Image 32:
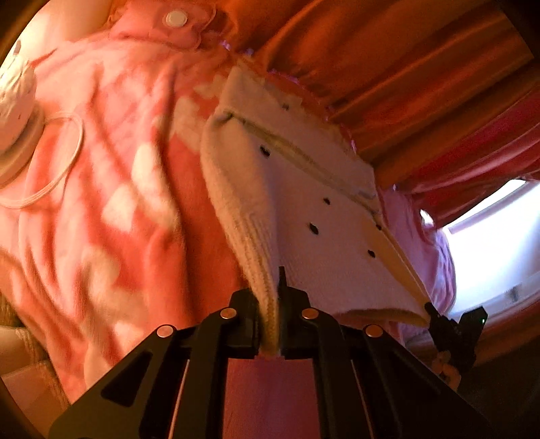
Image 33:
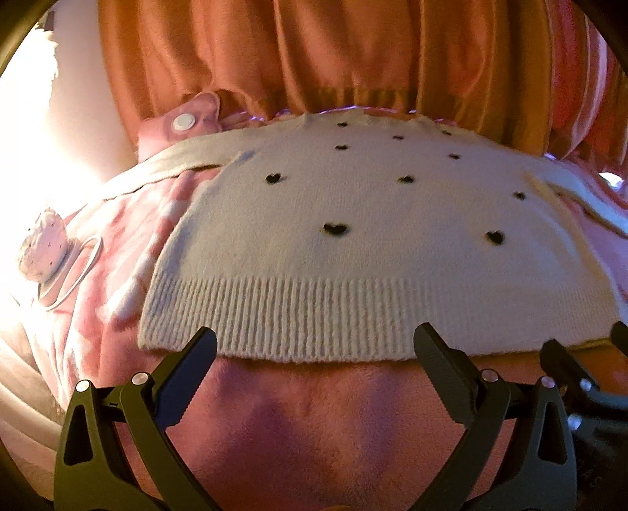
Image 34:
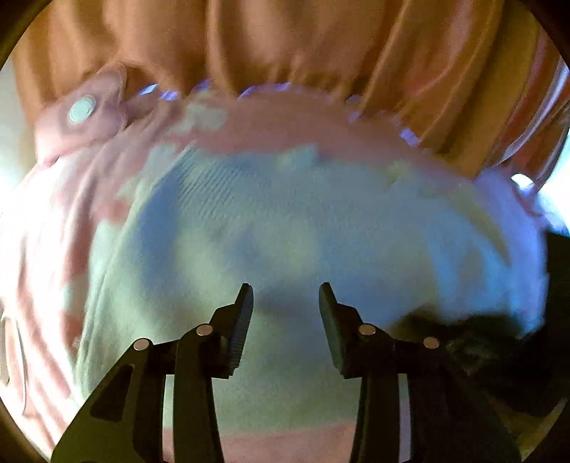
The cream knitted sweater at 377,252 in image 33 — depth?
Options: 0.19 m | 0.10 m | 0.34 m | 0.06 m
0.19 m
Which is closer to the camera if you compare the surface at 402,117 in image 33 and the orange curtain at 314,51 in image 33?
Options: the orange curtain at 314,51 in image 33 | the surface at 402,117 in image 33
the orange curtain at 314,51 in image 33
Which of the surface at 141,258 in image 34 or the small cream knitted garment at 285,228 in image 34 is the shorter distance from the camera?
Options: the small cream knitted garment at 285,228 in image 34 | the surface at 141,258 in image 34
the surface at 141,258 in image 34
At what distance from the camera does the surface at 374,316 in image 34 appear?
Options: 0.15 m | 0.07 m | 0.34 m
0.15 m
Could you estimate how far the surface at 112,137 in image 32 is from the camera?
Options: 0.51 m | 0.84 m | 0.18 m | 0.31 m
0.18 m
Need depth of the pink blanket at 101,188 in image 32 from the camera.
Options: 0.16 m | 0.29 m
0.16 m
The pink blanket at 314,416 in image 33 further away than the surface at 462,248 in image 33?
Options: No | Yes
No
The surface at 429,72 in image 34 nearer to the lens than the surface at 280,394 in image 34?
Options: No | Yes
No
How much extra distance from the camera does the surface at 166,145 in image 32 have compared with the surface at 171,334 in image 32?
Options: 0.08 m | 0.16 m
0.16 m
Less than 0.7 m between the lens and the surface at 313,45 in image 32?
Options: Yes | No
Yes
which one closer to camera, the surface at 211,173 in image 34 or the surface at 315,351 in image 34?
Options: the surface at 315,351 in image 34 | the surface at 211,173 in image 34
the surface at 315,351 in image 34
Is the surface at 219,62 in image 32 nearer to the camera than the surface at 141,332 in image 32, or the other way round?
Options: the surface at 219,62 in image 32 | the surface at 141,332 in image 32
the surface at 141,332 in image 32
